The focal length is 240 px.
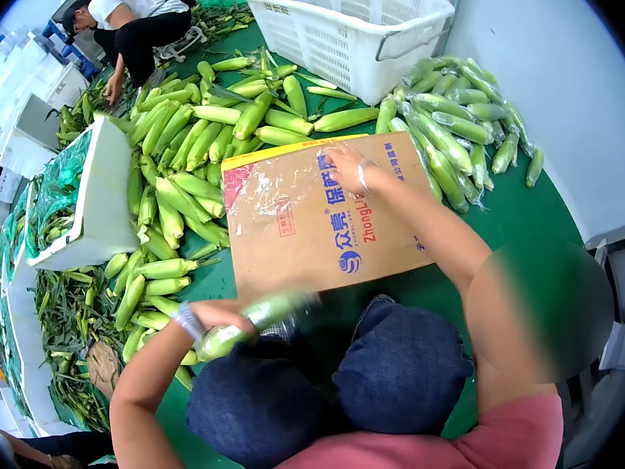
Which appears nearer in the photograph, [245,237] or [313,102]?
[245,237]

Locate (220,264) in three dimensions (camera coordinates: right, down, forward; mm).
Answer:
(-273, 88, 672)

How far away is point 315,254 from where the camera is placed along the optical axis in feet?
1.46

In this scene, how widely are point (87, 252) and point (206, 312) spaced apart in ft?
2.49

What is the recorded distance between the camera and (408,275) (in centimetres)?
62.1

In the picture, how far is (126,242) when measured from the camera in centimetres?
63.7

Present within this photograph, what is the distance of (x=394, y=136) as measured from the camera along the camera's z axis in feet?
1.59

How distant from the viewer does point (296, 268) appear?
444 millimetres

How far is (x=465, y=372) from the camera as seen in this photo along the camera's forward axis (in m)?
0.16

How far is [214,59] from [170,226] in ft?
2.96

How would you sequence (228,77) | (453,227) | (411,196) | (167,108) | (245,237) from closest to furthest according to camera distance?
(453,227), (411,196), (245,237), (167,108), (228,77)

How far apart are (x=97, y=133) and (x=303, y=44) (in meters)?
0.77

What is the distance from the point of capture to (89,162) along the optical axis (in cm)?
46.5

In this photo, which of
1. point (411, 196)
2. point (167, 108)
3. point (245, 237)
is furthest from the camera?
point (167, 108)

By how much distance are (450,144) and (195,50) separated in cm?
137.9

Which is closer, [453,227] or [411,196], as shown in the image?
[453,227]

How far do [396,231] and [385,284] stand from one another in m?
0.24

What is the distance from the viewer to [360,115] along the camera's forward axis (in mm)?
687

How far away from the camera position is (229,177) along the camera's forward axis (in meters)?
0.49

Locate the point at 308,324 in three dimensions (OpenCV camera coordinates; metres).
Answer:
(-0.010, 0.239, 0.608)

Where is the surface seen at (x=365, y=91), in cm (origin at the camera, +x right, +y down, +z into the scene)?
(18.1, -46.9, 67.7)

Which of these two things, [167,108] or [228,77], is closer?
[167,108]

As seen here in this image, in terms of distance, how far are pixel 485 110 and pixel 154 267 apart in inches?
45.25
